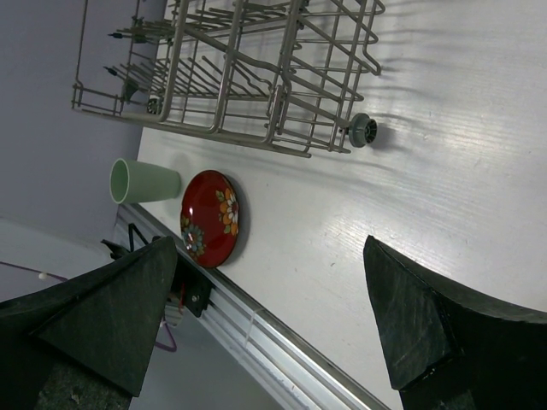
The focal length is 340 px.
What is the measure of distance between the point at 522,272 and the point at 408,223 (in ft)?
0.343

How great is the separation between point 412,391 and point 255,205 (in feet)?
1.359

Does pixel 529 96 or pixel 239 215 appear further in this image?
pixel 239 215

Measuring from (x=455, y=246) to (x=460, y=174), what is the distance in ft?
0.222

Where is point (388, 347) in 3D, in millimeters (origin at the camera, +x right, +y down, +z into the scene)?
(37, 49, 113)

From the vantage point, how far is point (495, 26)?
297 mm

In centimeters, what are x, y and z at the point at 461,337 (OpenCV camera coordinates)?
(3.6, 2.7, 6.7)

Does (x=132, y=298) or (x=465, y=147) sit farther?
(x=465, y=147)

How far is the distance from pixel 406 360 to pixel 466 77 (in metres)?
0.303

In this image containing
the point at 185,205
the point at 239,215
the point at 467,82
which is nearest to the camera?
the point at 467,82

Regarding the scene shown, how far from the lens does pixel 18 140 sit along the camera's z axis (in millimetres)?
628

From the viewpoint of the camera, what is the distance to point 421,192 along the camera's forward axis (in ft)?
1.106

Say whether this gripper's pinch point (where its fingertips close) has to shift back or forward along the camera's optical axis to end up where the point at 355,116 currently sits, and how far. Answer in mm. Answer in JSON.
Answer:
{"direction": "forward", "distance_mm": 198}

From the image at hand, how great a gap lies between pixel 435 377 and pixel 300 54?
42.3 cm

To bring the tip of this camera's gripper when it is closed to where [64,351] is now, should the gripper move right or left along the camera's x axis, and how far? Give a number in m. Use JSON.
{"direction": "left", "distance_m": 0.042}

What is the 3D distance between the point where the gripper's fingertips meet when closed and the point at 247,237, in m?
0.364

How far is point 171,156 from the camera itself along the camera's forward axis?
26.10 inches

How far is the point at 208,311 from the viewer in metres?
0.564

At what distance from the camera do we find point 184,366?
610mm

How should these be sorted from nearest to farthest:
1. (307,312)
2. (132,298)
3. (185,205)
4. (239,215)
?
(132,298) → (307,312) → (239,215) → (185,205)

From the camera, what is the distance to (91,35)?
64.9 centimetres

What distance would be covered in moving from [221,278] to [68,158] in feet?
1.423

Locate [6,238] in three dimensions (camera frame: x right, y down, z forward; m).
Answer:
(-0.336, 0.044, 0.407)

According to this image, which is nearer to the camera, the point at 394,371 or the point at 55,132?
the point at 394,371

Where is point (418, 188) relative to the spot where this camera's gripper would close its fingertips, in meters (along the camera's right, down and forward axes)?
(0.146, -0.033, 0.190)

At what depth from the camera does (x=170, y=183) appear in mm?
617

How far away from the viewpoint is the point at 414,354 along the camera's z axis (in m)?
0.091
